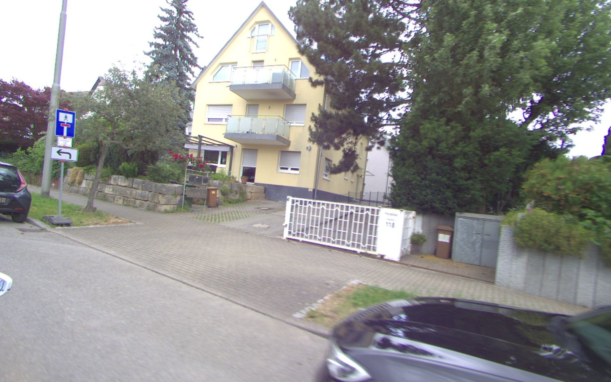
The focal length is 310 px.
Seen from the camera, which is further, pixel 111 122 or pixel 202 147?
pixel 202 147

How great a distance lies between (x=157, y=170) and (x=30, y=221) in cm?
606

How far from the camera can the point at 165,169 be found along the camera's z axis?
51.3 ft

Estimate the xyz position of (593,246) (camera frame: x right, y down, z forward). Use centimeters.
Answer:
(534, 85, 586)

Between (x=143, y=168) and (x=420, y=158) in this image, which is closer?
(x=420, y=158)

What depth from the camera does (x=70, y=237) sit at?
7.13 meters

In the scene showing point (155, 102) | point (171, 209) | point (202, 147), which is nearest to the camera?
point (155, 102)

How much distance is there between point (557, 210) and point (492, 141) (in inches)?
84.0

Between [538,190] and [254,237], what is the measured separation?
735 centimetres

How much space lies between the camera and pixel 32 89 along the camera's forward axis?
22.2 m

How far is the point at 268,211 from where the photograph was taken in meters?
15.0

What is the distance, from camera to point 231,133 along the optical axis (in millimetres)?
18431

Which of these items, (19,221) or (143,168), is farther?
(143,168)

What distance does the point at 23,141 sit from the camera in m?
22.2

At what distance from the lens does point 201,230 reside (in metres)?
9.78

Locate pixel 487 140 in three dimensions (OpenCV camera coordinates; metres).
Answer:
(4.59, -1.44, 7.99)

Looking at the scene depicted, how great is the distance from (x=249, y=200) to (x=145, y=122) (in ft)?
26.5

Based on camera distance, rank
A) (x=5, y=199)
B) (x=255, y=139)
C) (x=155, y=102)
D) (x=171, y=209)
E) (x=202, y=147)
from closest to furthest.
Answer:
(x=5, y=199)
(x=155, y=102)
(x=171, y=209)
(x=255, y=139)
(x=202, y=147)

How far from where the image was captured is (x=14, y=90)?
20760 millimetres

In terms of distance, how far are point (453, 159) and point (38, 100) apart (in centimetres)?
2671

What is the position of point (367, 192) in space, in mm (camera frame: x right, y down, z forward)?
(7142, -857, 37066)

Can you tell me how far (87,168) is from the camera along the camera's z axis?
16.1 metres

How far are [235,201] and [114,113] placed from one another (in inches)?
293
